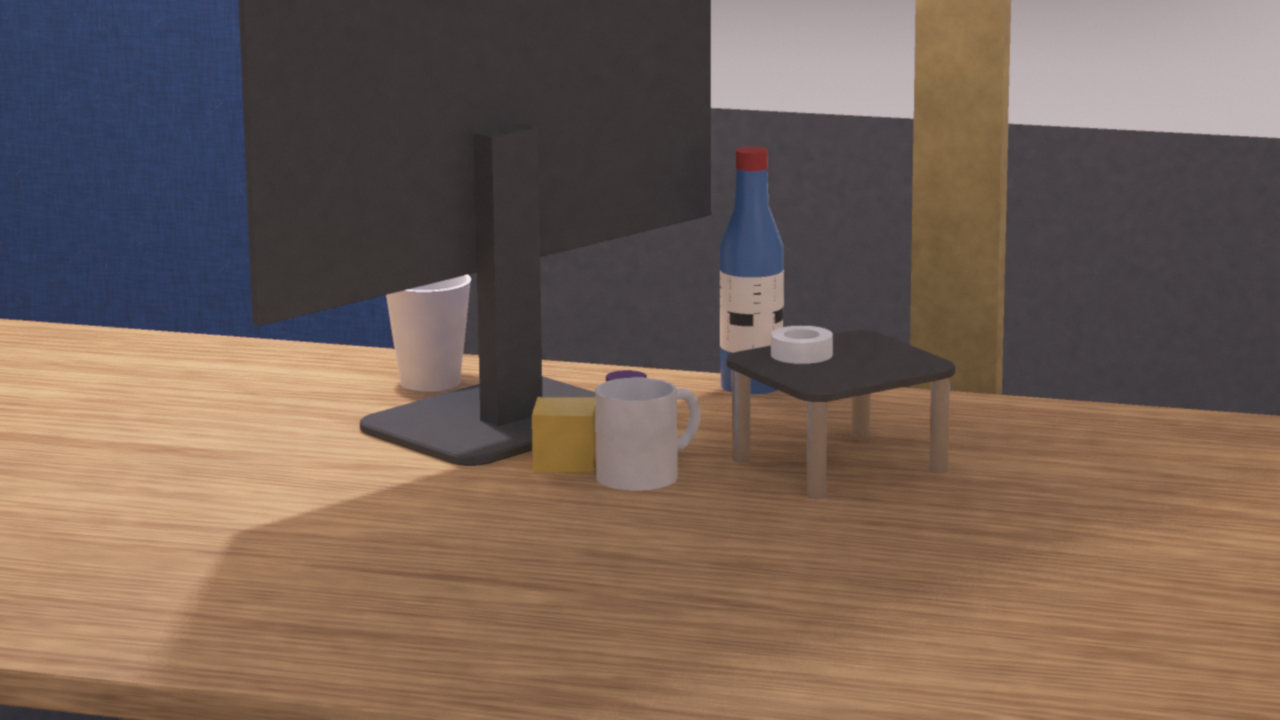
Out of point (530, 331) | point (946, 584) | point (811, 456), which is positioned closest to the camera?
point (946, 584)

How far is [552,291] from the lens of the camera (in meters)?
6.166

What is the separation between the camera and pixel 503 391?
9.849ft

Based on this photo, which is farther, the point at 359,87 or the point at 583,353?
the point at 583,353

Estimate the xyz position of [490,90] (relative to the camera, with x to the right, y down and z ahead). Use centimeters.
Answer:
(-13.4, -24.2, 295.3)

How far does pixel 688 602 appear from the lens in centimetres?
259.7

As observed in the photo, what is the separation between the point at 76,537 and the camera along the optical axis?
108.49 inches

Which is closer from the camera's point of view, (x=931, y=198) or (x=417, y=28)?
(x=417, y=28)

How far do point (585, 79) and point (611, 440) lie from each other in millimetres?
373

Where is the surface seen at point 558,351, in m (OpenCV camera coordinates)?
(-0.143, -0.015, 5.783)

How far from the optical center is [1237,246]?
644.2 cm

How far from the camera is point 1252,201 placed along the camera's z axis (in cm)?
679.3

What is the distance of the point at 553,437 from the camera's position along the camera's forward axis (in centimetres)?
289.9

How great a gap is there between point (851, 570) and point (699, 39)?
0.672 metres

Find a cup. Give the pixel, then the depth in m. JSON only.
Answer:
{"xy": [430, 333], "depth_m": 3.123}

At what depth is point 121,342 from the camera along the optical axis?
3.317m

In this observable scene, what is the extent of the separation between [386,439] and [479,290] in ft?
0.525

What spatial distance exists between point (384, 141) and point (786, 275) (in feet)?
11.222
